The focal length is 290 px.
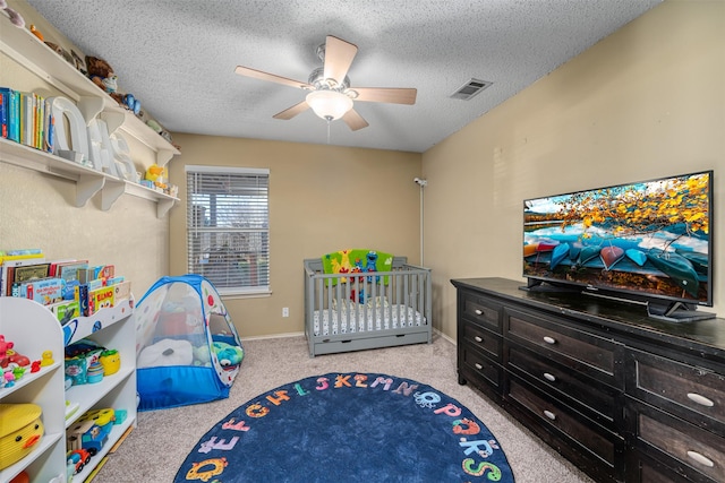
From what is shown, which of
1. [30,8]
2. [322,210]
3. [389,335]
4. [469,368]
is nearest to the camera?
[30,8]

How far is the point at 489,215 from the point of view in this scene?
2.74 metres

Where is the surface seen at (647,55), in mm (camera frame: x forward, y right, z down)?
(1554, 1511, -985)

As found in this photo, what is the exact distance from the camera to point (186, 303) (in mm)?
2473

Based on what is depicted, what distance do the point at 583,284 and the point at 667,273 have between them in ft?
1.35

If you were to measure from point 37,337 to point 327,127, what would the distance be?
8.71ft

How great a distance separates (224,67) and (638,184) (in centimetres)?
256

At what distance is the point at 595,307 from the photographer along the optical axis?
4.94 feet

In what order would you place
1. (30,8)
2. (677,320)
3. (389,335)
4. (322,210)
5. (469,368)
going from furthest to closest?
(322,210)
(389,335)
(469,368)
(30,8)
(677,320)

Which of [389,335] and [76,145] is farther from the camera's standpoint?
[389,335]

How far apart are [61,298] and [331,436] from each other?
5.30ft

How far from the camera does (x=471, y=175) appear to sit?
9.89ft

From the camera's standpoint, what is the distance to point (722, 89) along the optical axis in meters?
1.28

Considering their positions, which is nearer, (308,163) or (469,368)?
(469,368)

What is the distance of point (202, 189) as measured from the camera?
3381 millimetres

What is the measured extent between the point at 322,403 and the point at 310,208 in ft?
7.40

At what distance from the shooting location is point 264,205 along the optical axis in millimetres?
3557

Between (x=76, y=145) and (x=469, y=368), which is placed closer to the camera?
(x=76, y=145)

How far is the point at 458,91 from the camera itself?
2.34 meters

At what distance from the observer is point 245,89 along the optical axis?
7.58 feet

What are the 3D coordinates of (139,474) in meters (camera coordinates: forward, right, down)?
(1.52, -1.16, 1.21)

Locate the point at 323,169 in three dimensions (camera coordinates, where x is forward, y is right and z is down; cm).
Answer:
(373, -50, -92)

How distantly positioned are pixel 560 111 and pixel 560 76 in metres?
0.24
